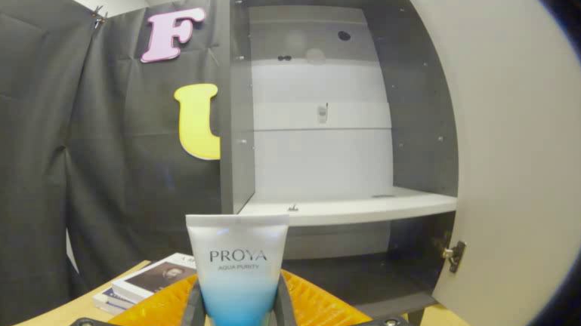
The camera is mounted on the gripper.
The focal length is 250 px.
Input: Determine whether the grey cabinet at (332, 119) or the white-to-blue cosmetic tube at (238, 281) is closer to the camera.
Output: The white-to-blue cosmetic tube
